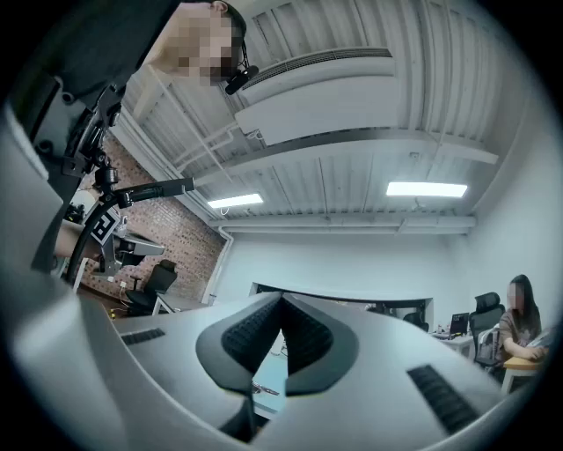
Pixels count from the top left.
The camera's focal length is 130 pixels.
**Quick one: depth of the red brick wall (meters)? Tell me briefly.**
It's 2.01 m away.

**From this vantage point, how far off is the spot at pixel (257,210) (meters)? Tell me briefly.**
Looks like 2.98 m.

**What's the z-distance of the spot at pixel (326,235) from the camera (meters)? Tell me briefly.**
Around 2.60 m.

